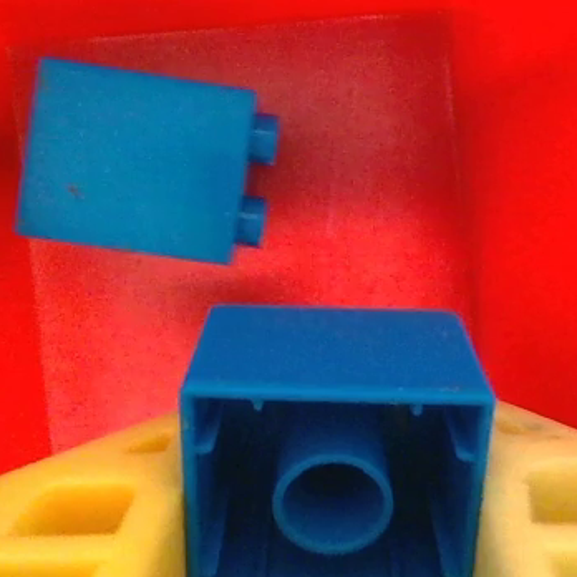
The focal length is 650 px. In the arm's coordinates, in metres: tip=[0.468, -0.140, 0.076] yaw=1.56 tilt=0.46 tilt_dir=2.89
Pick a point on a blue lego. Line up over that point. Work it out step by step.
Blue lego: at (339, 423)
Where the gripper would land: (336, 435)
Gap right in the image ≈ -0.002 m
Gap up in the image ≈ 0.008 m
Image right, in the arm's axes = (cos(yaw), sin(yaw)) = (cos(1.56), sin(1.56)) = (0.011, 1.000)
Image up, in the arm's axes = (-sin(yaw), cos(yaw)) = (-1.000, 0.011)
Move = gap right × image right + gap up × image up = -0.002 × (0.011, 1.000) + 0.008 × (-1.000, 0.011) = (-0.008, -0.002) m
Target = tip + move = (0.468, -0.140) + (-0.008, -0.002) = (0.460, -0.142) m
Distance to move = √((-0.008)² + (-0.002)²) = 0.008 m
Already lined up (within 0.02 m)? 0.008 < 0.02, so yes
